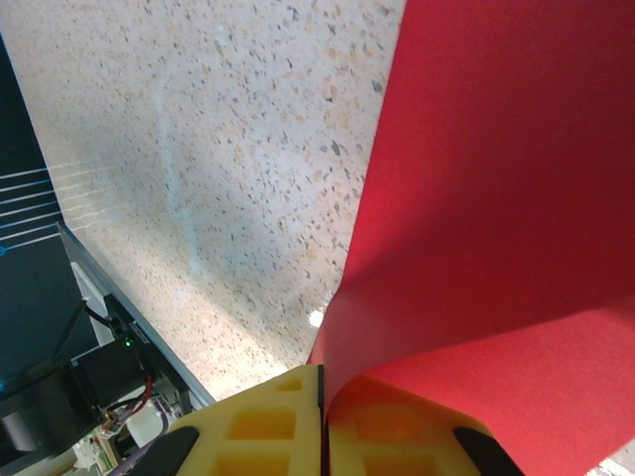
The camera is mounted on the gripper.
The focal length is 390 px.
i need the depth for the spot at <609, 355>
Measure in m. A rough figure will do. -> 0.09
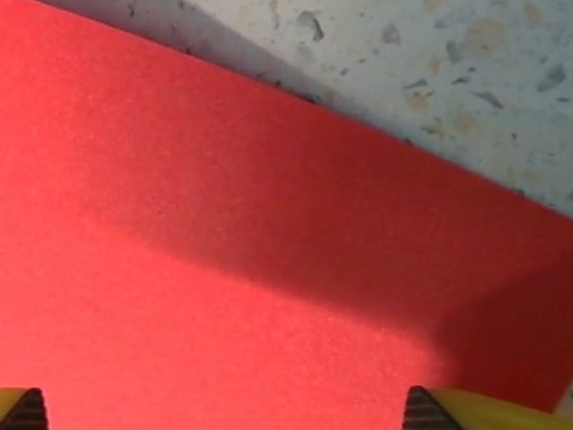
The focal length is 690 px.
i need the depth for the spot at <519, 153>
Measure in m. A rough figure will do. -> 0.09
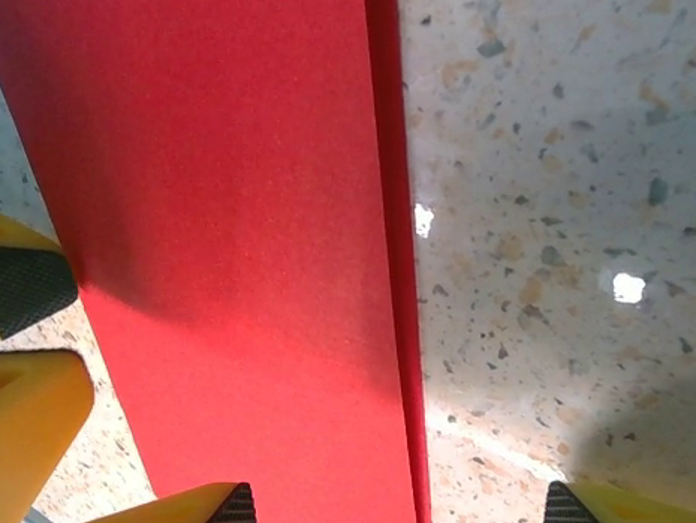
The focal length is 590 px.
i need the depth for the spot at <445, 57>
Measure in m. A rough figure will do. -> 0.08
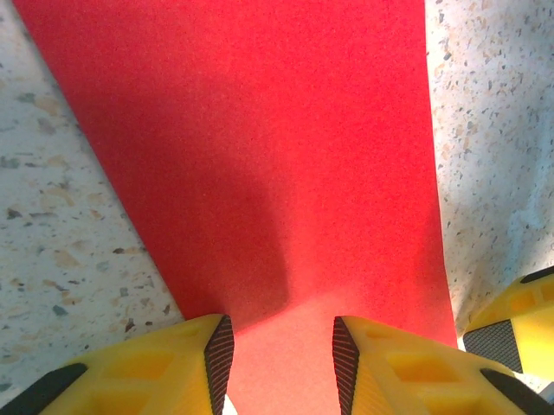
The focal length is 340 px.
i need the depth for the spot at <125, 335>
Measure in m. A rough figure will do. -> 0.08
